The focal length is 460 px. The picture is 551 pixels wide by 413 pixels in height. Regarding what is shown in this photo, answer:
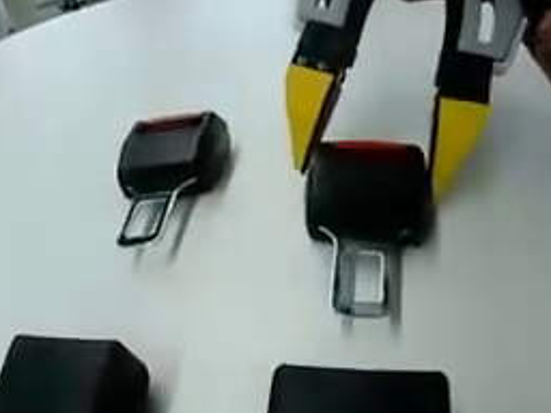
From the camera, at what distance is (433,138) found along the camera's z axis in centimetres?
20.1

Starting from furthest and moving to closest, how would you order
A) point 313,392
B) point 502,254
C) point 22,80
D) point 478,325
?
point 22,80 → point 502,254 → point 478,325 → point 313,392

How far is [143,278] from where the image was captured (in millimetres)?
194

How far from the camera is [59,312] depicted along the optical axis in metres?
0.187

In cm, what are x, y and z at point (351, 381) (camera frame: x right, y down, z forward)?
(2.0, 4.6, 11.2)

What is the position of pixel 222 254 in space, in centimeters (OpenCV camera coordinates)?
(-2.3, 2.0, 19.7)

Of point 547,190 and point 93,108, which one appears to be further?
point 93,108

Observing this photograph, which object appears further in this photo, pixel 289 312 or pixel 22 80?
pixel 22 80

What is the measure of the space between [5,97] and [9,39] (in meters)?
0.359

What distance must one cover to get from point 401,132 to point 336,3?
0.088 metres

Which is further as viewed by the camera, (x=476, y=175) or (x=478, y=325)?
(x=476, y=175)

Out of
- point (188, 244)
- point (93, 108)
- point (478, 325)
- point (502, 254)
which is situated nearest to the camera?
point (478, 325)

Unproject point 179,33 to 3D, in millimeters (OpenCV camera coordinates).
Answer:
(-98, -180, 432)

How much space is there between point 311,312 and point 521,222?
4.41 inches

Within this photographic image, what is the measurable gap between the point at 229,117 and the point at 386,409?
217mm

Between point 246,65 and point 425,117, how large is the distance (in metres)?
0.144

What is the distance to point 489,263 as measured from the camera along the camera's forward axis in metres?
0.179

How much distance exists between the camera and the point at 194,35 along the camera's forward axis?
0.417 m

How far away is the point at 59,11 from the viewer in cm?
326.7

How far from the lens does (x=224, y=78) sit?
1.076ft

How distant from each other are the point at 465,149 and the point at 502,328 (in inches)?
3.19

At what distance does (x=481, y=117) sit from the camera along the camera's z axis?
0.187 meters

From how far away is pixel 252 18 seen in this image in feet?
1.429
